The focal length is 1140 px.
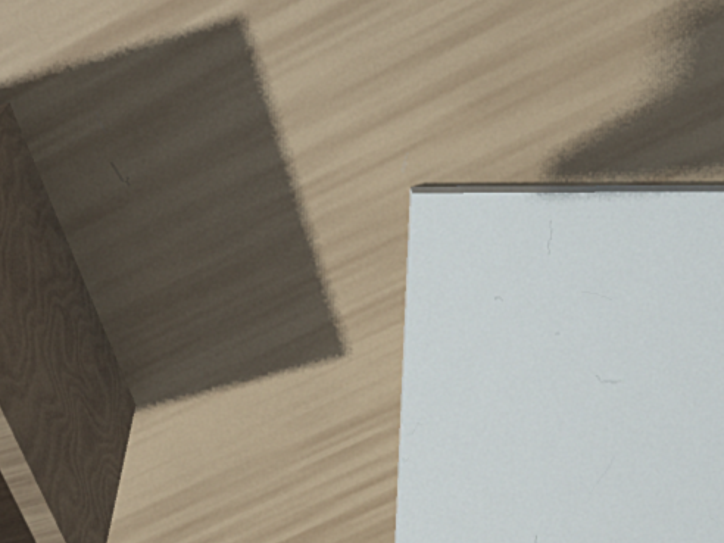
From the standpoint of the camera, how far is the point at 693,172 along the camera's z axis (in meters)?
0.225

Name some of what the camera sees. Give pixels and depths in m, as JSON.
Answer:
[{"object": "tile", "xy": [611, 364], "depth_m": 0.238}]

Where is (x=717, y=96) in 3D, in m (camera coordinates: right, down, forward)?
(0.068, -0.033, 0.219)

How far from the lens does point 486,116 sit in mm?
218

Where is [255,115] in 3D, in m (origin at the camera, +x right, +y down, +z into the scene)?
(-0.020, -0.029, 0.214)

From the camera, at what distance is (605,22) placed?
21.1cm

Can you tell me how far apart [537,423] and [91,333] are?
0.313 ft

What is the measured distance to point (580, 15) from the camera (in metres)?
0.211

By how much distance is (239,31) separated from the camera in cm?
20.8

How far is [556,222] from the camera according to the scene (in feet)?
0.734

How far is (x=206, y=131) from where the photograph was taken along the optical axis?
215mm

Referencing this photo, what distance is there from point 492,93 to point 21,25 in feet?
0.286

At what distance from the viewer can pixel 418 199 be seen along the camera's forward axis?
0.721 feet

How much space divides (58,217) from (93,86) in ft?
0.090
